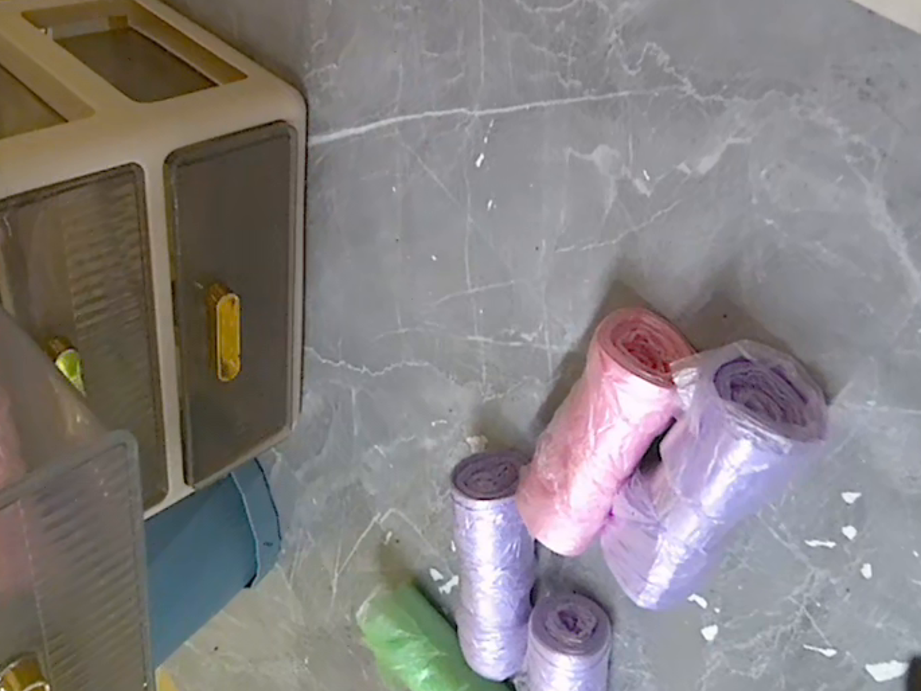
Input: If you convert top-origin pixel y to y-up coordinates using y' = height - y, which has the larger y', the gold handle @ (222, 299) or the crinkled pink roll @ (617, 405)?
Output: the gold handle
Input: A vertical line sweeps across the photo from left to right. Which does it reach last, the crinkled pink roll @ (617, 405) or the gold handle?
Output: the crinkled pink roll
Input: A guess about which side of the crinkled pink roll @ (617, 405) the gold handle is on turned out correct. Which side was guessed, right or left?
Output: left
Input: A robot must accept the correct claim about distance to the camera. Which does it accept: the lilac roll @ (752, 433) is nearer or the gold handle is nearer?
Output: the lilac roll is nearer
Input: If the lilac roll @ (752, 433) were pushed directly toward the centre of the photo, which way would it move in the image, right or left?
Output: left
